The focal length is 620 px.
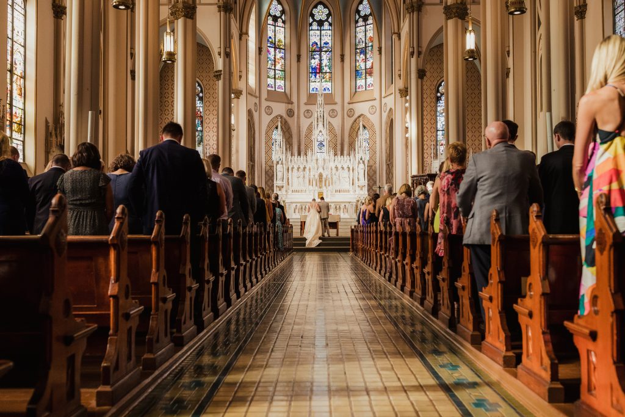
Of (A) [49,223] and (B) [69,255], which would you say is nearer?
(A) [49,223]

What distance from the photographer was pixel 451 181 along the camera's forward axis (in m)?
5.91

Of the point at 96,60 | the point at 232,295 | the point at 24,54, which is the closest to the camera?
the point at 232,295

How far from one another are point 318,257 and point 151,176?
12.5m

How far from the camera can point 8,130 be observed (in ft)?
47.2

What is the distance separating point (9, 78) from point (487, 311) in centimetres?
1391

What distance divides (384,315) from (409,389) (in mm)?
2870

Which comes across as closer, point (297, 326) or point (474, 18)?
point (297, 326)

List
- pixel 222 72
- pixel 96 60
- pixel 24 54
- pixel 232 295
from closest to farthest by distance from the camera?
pixel 232 295 < pixel 96 60 < pixel 24 54 < pixel 222 72

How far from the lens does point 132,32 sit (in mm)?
16031

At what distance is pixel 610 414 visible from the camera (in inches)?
99.1

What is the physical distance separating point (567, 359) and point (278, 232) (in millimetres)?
12590

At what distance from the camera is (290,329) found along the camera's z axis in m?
5.69

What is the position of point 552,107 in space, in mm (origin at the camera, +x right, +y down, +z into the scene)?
(3582, -1506, 9258)

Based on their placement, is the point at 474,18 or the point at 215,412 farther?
the point at 474,18

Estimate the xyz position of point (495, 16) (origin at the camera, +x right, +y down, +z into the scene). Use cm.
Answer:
(385, -404, 1300)

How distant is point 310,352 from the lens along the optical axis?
4668mm

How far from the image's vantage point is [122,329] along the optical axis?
347 centimetres

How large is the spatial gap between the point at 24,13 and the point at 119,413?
49.0ft

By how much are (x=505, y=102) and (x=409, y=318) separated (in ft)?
25.6

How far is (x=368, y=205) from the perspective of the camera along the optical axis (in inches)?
646

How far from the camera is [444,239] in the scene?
567cm

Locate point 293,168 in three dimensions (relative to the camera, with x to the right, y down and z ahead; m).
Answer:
(-0.86, -1.81, 27.81)
